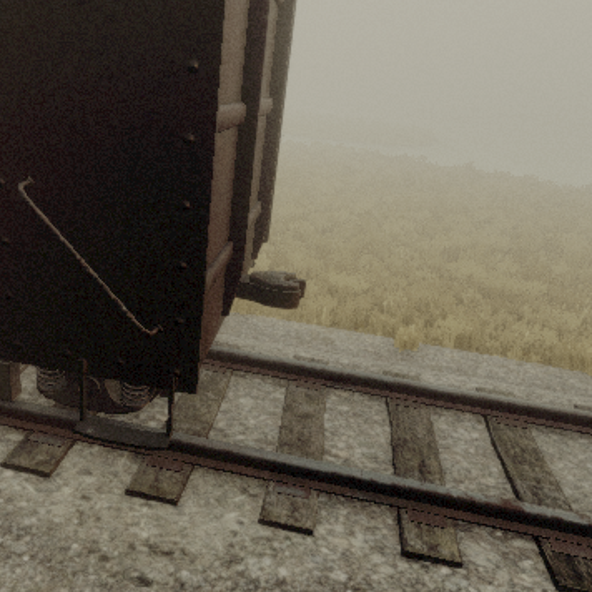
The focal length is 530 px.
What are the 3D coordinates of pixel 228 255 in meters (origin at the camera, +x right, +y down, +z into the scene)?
(-0.48, -0.28, 3.63)

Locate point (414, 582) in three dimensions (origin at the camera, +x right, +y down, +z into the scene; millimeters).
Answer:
(746, 1855, 3551)

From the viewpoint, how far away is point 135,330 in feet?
9.88

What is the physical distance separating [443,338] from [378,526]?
14.9 feet

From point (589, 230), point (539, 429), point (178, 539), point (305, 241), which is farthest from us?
point (589, 230)

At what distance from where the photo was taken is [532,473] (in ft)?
15.5

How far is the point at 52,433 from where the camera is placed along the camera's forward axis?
4.16m

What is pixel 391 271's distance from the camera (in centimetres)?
1095

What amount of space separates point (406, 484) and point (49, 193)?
10.4 feet

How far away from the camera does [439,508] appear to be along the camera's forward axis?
13.4 ft

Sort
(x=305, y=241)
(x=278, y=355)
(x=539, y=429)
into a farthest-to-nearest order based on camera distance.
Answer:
(x=305, y=241) → (x=278, y=355) → (x=539, y=429)

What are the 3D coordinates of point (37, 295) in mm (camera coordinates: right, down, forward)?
(-1527, -5, 2978)

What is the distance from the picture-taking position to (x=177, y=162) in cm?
264

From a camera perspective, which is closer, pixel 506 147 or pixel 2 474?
pixel 2 474

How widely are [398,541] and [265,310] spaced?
15.2 ft

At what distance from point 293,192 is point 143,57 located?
48.3ft

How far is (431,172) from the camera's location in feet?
74.6

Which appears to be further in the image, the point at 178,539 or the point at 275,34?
the point at 275,34

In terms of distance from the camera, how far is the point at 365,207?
15329 mm

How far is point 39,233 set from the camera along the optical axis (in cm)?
284

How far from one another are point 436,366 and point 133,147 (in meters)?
5.08

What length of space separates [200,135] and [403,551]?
9.85 ft

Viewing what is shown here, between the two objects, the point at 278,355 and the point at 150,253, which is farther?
the point at 278,355
